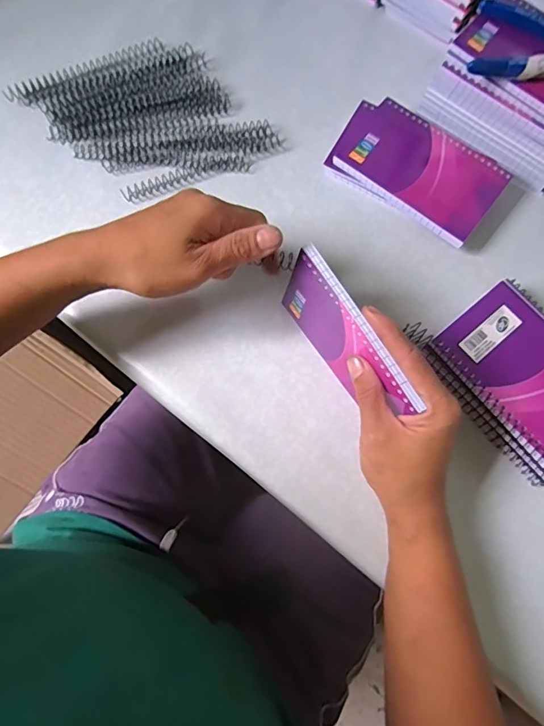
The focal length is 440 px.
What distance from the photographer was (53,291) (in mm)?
269

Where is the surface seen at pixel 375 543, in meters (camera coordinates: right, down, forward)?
(0.075, 0.131, 0.321)

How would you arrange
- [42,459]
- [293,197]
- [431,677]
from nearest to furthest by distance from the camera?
[431,677] < [293,197] < [42,459]

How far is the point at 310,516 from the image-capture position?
1.072ft

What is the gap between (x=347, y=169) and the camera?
383 millimetres

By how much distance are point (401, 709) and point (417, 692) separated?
1.7cm

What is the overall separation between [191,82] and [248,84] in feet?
0.176

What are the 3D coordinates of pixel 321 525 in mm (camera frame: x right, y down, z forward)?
(37, 119, 326)

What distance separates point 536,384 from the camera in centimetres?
32.1

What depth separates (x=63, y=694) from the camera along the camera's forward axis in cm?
19.8

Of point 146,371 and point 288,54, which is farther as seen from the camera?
point 288,54

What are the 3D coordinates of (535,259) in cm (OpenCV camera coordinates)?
(22.5, -8.8, 37.8)

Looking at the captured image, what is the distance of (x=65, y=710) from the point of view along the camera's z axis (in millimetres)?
193

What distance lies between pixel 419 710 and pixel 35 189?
0.479 m

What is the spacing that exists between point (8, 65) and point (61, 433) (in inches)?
14.87

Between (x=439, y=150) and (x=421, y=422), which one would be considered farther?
(x=439, y=150)

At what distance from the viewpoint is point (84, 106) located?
40.4cm

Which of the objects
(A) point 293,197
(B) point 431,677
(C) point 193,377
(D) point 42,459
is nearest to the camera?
(B) point 431,677

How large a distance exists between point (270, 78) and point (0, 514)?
54.0 cm

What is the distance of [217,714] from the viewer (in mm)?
242

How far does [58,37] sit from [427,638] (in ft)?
1.960

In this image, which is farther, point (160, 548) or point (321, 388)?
point (160, 548)

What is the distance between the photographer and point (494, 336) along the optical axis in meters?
0.331
